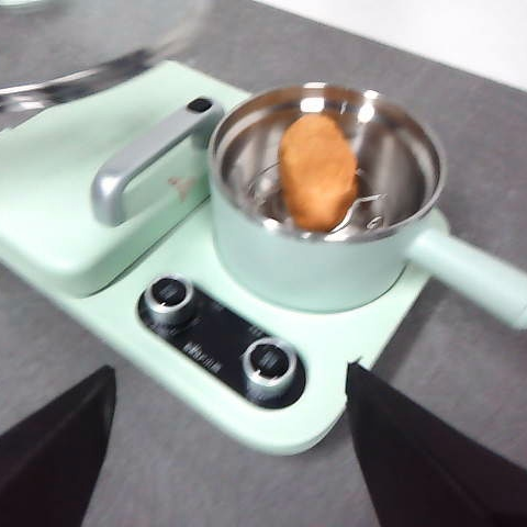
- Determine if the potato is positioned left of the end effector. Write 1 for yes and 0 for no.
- 0
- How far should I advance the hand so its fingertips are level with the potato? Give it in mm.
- Approximately 230mm
